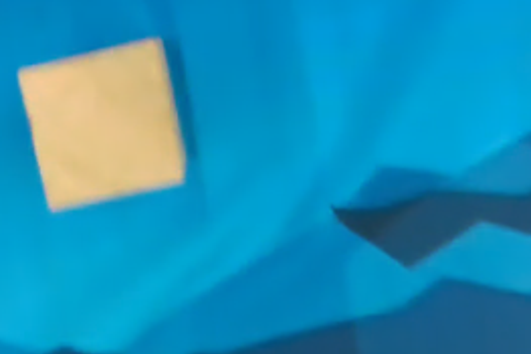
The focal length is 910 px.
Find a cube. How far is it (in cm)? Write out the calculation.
Location: (99, 94)
Edges: (88, 52), (121, 196)
Size in the image = √((121 - 88)² + (196 - 52)²) = 148 px
Real size ≈ 6.1 cm
Depth = focal length · real size / size in the image = 910 · 6.1 / 148 = 37.5 cm
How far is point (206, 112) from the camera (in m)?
0.433
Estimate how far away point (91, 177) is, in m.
0.378
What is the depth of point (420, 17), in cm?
42.9
